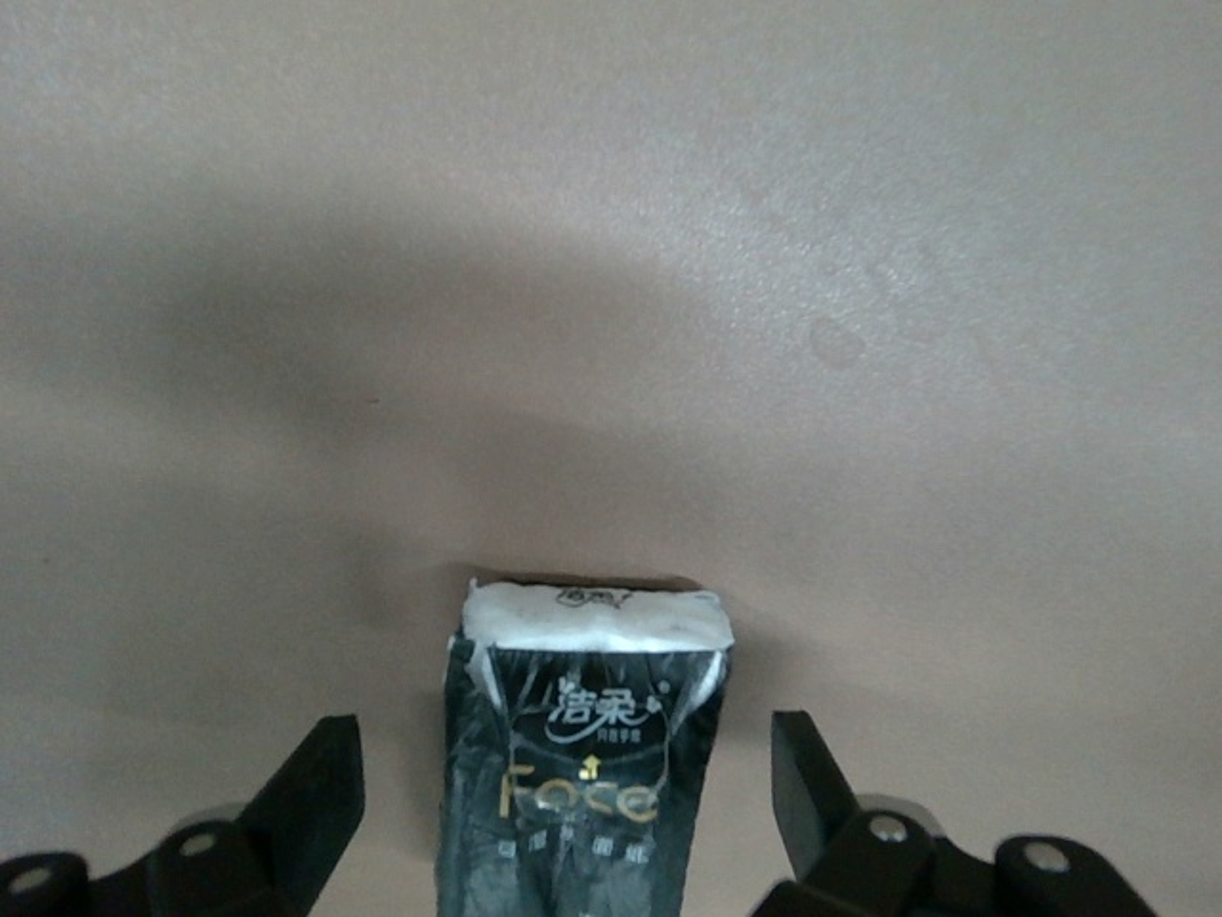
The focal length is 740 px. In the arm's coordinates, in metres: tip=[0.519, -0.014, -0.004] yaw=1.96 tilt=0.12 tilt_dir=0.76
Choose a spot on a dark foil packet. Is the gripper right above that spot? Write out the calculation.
Dark foil packet: at (583, 765)
Spot straight below the gripper: (567, 730)
Gap right in the image ≈ 0.004 m
Gap up in the image ≈ 0.009 m, ignoring height (the point only appears below the landing spot because of the viewpoint)
Image right, in the arm's axes = (cos(yaw), sin(yaw)) = (cos(1.96), sin(1.96)) = (-0.379, 0.925)
Image up, in the arm's axes = (-sin(yaw), cos(yaw)) = (-0.925, -0.379)
Move = gap right × image right + gap up × image up = 0.004 × (-0.379, 0.925) + 0.009 × (-0.925, -0.379) = (-0.010, 0.000) m
Target = tip + move = (0.519, -0.014) + (-0.010, 0.000) = (0.509, -0.014) m
Length of the move = √((-0.010)² + 0.000²) = 0.010 m
Lined up (within 0.02 m)? 0.010 < 0.02, so yes
